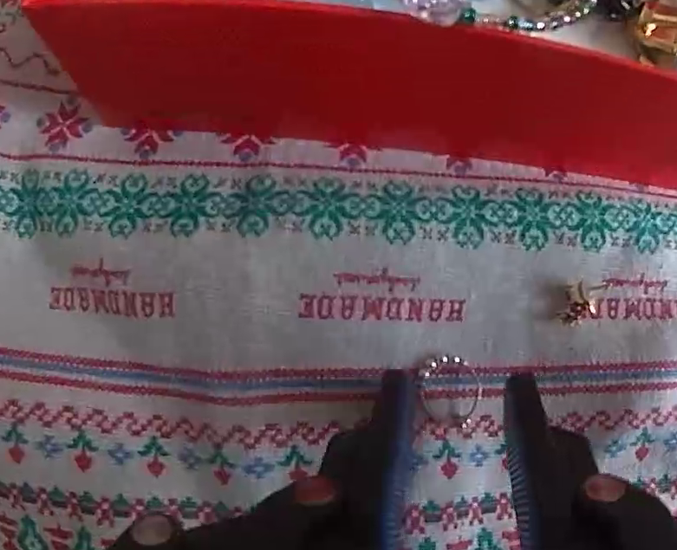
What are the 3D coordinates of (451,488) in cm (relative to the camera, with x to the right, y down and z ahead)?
(2.6, 5.3, 12.3)

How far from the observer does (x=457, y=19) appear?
0.274ft

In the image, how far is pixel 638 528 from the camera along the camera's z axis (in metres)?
0.061

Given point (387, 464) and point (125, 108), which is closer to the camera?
point (387, 464)

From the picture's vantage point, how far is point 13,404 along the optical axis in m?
0.118

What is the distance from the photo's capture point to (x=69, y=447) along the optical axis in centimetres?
11.8

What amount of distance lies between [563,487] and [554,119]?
81 millimetres

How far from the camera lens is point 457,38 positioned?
88mm

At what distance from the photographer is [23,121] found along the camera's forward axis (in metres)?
0.132

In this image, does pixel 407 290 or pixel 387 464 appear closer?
pixel 387 464

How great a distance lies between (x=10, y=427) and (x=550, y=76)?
0.152 metres

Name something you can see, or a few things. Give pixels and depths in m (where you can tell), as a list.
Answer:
- gold stud (576,305): 0.131 m
- bed cover (46,249): 0.128 m
- small silver ring (449,391)

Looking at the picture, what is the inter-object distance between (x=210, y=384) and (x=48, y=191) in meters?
0.069

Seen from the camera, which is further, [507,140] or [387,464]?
[507,140]

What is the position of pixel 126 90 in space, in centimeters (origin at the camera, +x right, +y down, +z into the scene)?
(-5.3, -4.3, 11.8)

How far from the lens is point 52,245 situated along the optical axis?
12.8 cm

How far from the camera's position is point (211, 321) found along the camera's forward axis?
126 millimetres

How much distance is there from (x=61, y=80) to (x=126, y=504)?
116mm
